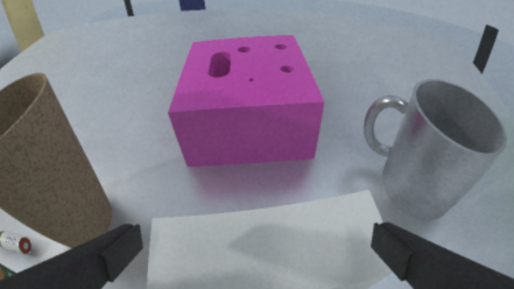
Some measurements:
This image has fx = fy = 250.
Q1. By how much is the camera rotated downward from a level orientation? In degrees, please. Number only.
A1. 47

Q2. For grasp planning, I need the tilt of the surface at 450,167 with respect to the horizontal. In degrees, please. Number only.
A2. 89

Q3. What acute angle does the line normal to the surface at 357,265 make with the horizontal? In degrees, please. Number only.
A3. 90

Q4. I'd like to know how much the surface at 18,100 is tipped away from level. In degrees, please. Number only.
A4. 89

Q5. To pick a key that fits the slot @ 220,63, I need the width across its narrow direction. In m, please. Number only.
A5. 0.02

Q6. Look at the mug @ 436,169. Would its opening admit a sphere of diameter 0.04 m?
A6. Yes.

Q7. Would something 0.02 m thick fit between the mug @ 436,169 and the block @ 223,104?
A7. Yes.

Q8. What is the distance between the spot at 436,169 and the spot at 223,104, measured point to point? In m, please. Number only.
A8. 0.16

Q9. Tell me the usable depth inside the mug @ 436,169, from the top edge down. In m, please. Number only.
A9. 0.08

